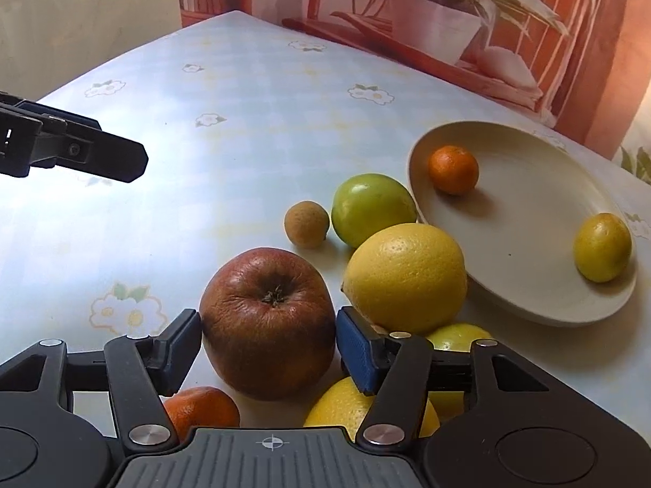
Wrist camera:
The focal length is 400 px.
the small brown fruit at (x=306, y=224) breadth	1.1 inches.
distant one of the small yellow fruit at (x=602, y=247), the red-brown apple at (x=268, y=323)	The small yellow fruit.
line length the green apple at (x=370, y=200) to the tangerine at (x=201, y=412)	5.5 inches.
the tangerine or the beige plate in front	The tangerine.
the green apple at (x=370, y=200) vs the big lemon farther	The green apple.
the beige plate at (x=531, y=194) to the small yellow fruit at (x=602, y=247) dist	3.4 inches.
